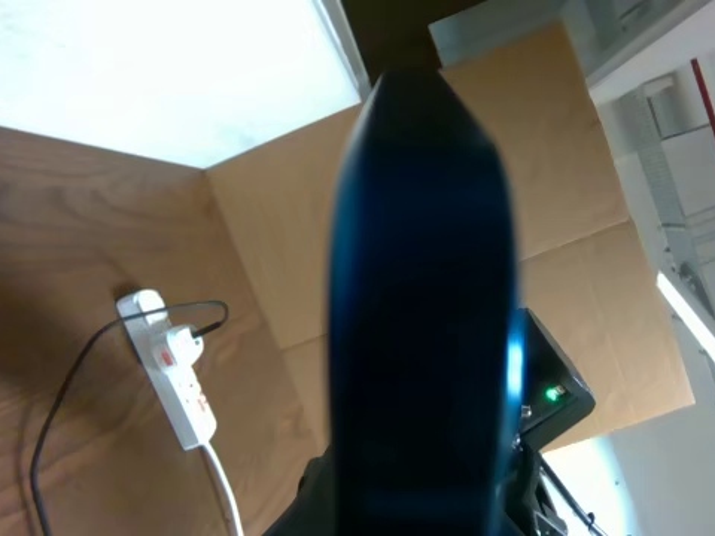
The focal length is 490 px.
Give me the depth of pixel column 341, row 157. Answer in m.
Pixel column 341, row 157 is at a depth of 0.980m.
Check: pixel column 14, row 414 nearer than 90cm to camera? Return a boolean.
true
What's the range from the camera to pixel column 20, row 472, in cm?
The camera sees pixel column 20, row 472 at a depth of 41.5cm.
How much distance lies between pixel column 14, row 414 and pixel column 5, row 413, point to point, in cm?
The segment joining pixel column 14, row 414 and pixel column 5, row 413 has a length of 0.9cm.
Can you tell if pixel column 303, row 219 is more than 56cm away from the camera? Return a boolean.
true
